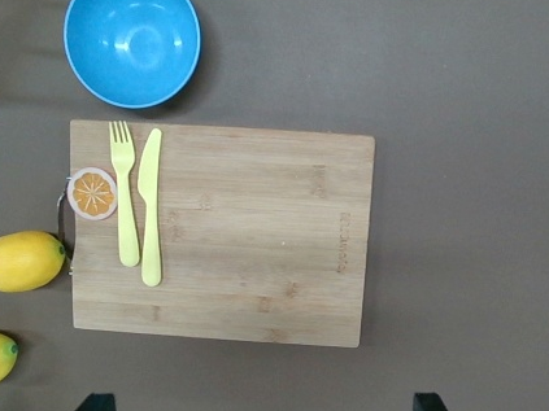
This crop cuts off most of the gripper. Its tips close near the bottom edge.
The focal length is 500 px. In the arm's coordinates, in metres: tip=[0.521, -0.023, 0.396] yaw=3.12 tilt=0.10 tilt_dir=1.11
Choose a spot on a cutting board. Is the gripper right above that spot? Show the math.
Cutting board: at (262, 209)
Spot straight below the gripper: (303, 206)
Error right in the image ~ -0.044 m
Error up in the image ~ -0.002 m
Image right, in the arm's axes = (cos(yaw), sin(yaw)) = (cos(3.12), sin(3.12)) = (-1.000, 0.022)
Image up, in the arm's axes = (-sin(yaw), cos(yaw)) = (-0.022, -1.000)
Move = error right * image right + error up * image up = -0.044 * (-1.000, 0.022) + (-0.002) * (-0.022, -1.000) = (0.044, 0.001) m
New position = tip + move = (0.521, -0.023) + (0.044, 0.001) = (0.565, -0.022) m
Distance to move = sqrt(0.044**2 + 0.001**2) = 0.044 m
Lined up (within 0.02 m)? 0.044 >= 0.02, so no
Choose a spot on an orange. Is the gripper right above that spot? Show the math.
Orange: at (92, 189)
Spot straight below the gripper: (303, 206)
Error right in the image ~ -0.229 m
Error up in the image ~ 0.023 m
Image right, in the arm's axes = (cos(yaw), sin(yaw)) = (cos(3.12), sin(3.12)) = (-1.000, 0.022)
Image up, in the arm's axes = (-sin(yaw), cos(yaw)) = (-0.022, -1.000)
Move = error right * image right + error up * image up = -0.229 * (-1.000, 0.022) + 0.023 * (-0.022, -1.000) = (0.228, -0.028) m
New position = tip + move = (0.521, -0.023) + (0.228, -0.028) = (0.749, -0.051) m
Distance to move = sqrt(0.228**2 + (-0.028)**2) = 0.230 m
Lined up (within 0.02 m)? 0.230 >= 0.02, so no
